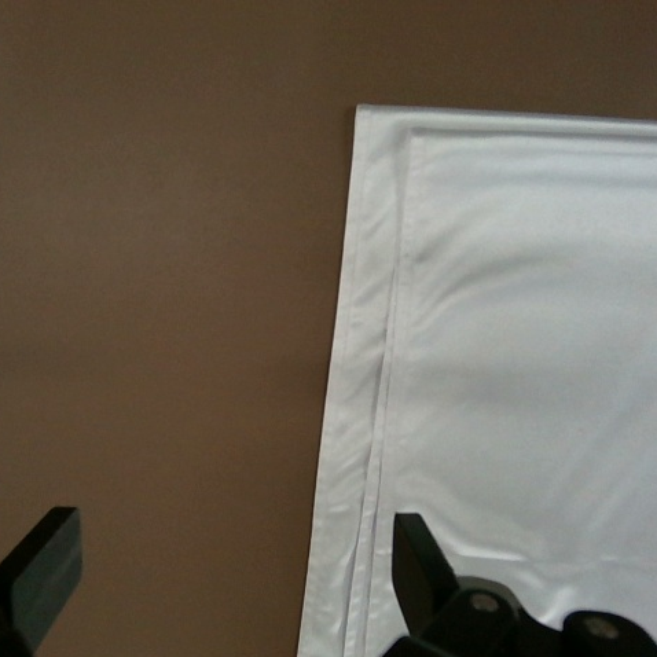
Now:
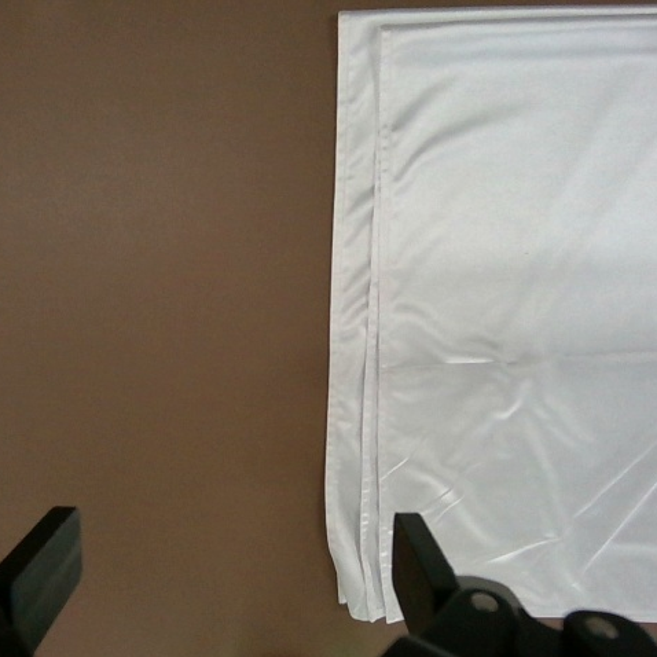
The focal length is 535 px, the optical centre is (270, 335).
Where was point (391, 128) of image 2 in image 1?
[414, 258]
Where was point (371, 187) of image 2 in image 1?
[383, 326]
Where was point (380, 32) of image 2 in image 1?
[409, 137]
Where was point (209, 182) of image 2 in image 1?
[173, 305]
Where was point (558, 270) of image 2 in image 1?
[619, 453]
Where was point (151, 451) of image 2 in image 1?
[79, 624]
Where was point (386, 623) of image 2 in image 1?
out of view
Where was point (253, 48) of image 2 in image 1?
[242, 143]
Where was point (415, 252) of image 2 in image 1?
[433, 415]
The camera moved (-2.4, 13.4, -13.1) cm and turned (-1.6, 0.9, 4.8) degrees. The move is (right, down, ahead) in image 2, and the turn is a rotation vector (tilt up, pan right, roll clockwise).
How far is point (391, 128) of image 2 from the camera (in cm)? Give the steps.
Same point in image 1: (414, 258)
Lens distortion: small
With the camera's turn undone = (414, 258) rotated by (1.6, -0.9, -4.8) degrees = (398, 232)
Disparity in y = 232 - 128 = 104 px
Pixels from centre = 232 - 335 = -103 px
Depth = (focal length * move down - pixels from centre * move ahead) / disparity = (535 * 13.4 - (-103) * (-13.1)) / 104 = (7169 - 1349.3) / 104 = 5819.7 / 104 = 56.0 cm
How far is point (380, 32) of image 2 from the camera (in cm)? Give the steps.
Same point in image 1: (409, 137)
Lens distortion: small
With the camera's turn undone = (409, 137) rotated by (1.6, -0.9, -4.8) degrees = (384, 110)
Disparity in y = 110 - 32 = 78 px
Pixels from centre = 110 - 335 = -225 px
Depth = (focal length * move down - pixels from centre * move ahead) / disparity = (535 * 13.4 - (-225) * (-13.1)) / 78 = (7169 - 2947.5) / 78 = 4221.5 / 78 = 54.1 cm
